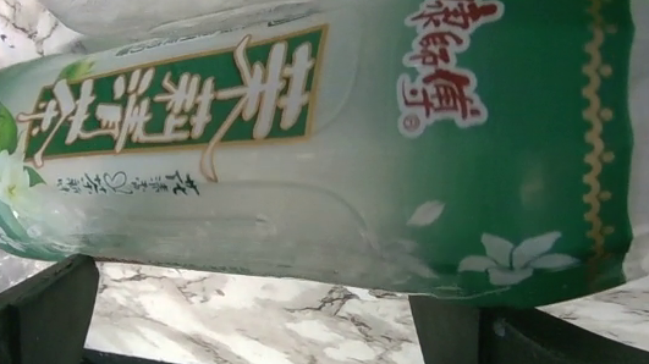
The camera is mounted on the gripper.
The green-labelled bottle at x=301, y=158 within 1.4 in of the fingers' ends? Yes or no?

no

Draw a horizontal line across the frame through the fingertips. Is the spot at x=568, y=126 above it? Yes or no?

yes

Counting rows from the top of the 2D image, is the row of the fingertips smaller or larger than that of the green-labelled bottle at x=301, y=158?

larger

